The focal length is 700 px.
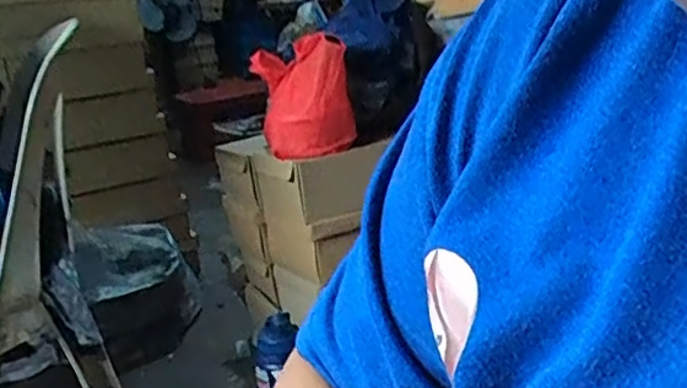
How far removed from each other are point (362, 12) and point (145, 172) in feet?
3.525

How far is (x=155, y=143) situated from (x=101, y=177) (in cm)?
31.9

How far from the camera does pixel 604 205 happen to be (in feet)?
0.603

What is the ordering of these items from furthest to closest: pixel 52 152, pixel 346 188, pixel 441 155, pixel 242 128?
pixel 242 128, pixel 346 188, pixel 52 152, pixel 441 155

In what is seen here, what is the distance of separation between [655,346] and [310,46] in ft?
3.182

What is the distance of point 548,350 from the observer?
0.185 meters

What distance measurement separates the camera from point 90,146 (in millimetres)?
1740

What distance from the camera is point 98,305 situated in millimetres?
1512

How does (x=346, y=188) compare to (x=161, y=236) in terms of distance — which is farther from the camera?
(x=161, y=236)

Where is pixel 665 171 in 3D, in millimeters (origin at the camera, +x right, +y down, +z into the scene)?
(79, -6, 173)

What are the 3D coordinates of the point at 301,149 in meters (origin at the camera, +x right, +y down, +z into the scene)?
(-0.065, -0.069, 1.082)

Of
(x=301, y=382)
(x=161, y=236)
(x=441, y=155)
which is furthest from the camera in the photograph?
(x=161, y=236)

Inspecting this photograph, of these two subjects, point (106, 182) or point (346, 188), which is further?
point (106, 182)

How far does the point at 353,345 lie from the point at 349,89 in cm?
84.6

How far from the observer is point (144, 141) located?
205.8 cm

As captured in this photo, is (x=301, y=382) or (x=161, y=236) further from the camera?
(x=161, y=236)

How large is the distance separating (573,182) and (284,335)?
2.925 ft

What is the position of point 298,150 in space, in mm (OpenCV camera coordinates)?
(-69, -67, 1083)

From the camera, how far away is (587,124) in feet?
0.628

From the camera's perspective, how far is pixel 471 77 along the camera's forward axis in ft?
0.763

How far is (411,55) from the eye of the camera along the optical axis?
48.89 inches

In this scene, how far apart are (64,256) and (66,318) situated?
91 millimetres

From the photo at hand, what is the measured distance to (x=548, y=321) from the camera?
0.612 ft
